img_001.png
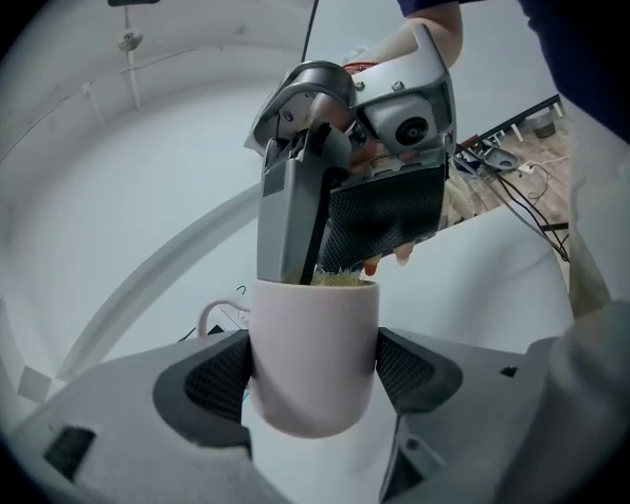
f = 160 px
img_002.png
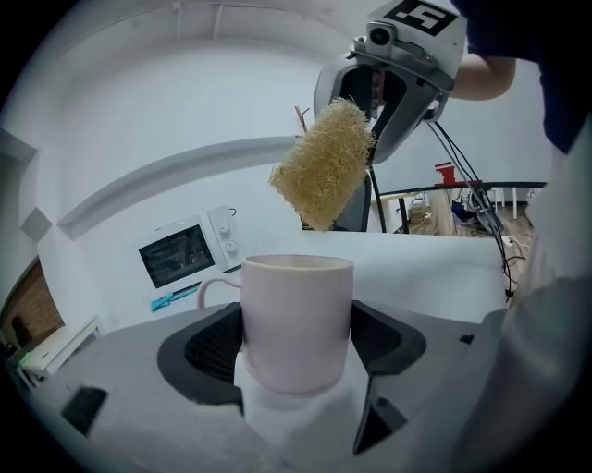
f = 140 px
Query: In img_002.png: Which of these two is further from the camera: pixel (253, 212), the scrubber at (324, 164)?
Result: pixel (253, 212)
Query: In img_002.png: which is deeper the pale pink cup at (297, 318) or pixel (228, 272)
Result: pixel (228, 272)
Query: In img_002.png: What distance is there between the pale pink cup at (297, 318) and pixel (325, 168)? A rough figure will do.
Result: about 9 cm
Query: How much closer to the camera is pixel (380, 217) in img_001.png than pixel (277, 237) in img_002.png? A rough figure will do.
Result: 94 cm
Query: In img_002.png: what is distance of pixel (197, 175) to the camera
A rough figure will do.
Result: about 80 cm
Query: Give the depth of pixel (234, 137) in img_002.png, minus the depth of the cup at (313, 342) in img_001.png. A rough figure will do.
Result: 73 cm
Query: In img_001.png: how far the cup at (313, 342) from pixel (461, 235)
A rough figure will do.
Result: about 41 cm
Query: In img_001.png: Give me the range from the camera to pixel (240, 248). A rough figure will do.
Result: about 97 cm
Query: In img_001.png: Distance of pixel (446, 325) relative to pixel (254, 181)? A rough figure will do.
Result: about 117 cm
